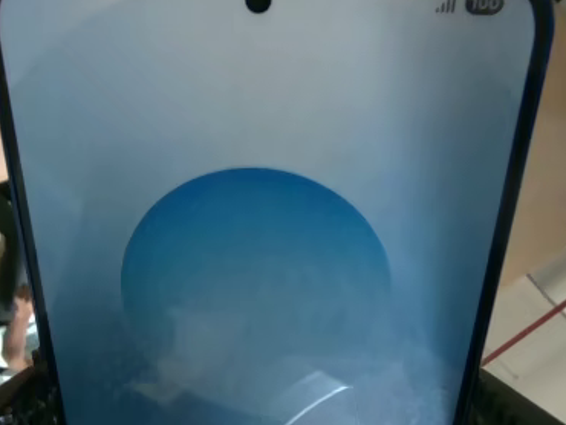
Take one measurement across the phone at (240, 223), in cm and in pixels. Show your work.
Real size ≈ 7.7 cm
Opposite edges: (19, 222), (510, 225)
Size in the image = √((510 - 19)² + (225 - 222)²) = 491 px
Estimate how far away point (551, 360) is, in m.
3.208
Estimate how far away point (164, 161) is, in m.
0.075
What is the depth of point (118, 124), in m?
0.073
